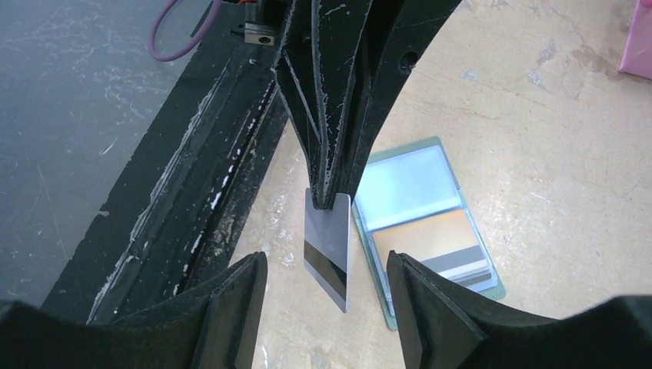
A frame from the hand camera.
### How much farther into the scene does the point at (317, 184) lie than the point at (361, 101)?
2.4 cm

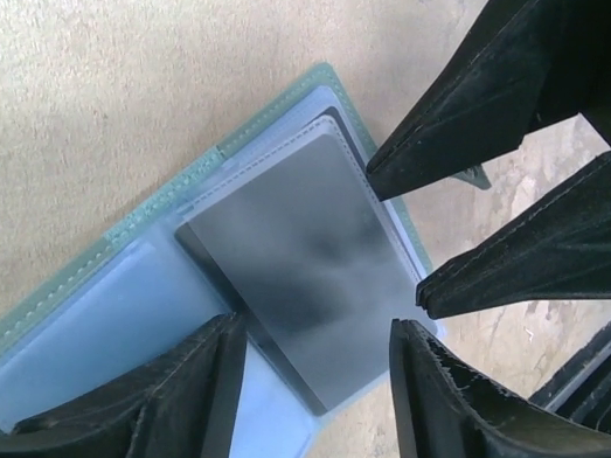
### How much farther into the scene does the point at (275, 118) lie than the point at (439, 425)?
9.8 cm

